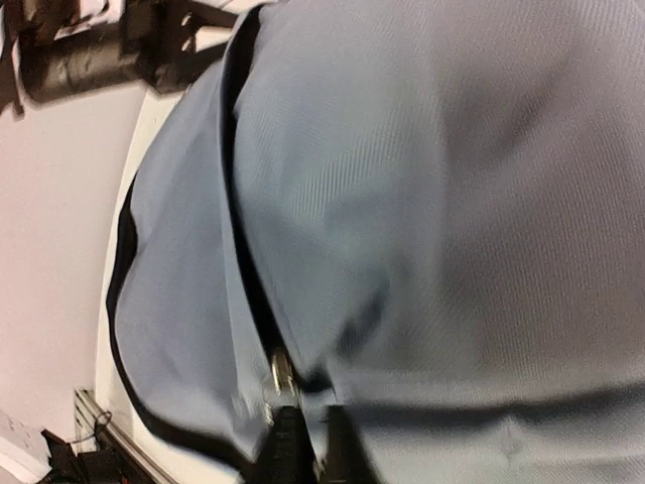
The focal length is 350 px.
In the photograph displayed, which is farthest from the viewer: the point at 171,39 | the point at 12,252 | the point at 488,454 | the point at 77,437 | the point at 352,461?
the point at 77,437

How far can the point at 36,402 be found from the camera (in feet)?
1.430

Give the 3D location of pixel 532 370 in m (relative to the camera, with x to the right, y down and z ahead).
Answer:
(0.065, 0.038, 0.086)

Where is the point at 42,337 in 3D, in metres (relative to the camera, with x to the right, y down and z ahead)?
(-0.472, 0.163, 0.459)

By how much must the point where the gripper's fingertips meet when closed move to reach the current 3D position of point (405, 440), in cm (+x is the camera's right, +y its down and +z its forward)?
(3.0, 2.0, 1.6)

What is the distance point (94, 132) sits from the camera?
0.535 metres

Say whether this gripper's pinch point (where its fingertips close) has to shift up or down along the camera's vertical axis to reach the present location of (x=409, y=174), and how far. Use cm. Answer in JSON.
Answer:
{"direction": "up", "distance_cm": 7.3}

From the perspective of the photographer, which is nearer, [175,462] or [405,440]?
[405,440]

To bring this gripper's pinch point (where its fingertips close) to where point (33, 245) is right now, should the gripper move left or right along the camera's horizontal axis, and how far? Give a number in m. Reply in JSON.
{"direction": "left", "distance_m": 0.478}

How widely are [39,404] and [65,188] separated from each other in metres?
0.395

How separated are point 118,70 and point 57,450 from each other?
46.7 centimetres

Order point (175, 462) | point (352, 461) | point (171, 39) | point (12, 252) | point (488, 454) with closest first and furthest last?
point (352, 461) → point (488, 454) → point (171, 39) → point (175, 462) → point (12, 252)

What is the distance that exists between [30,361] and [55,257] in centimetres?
19.1

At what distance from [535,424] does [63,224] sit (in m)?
0.663

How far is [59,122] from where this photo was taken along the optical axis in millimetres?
478

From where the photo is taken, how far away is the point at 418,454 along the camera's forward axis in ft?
0.357

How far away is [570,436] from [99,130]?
0.727 metres

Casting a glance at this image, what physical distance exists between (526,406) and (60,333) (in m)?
0.662

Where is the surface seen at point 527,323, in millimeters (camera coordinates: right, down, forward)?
(62, 23, 87)

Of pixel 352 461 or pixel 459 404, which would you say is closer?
pixel 352 461

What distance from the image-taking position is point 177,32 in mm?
202

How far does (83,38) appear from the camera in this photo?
18.9 cm

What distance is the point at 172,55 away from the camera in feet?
0.674

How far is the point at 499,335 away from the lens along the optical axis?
0.301 ft

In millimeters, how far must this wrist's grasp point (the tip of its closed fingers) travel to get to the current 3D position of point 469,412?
50

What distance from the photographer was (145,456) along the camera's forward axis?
37.4cm
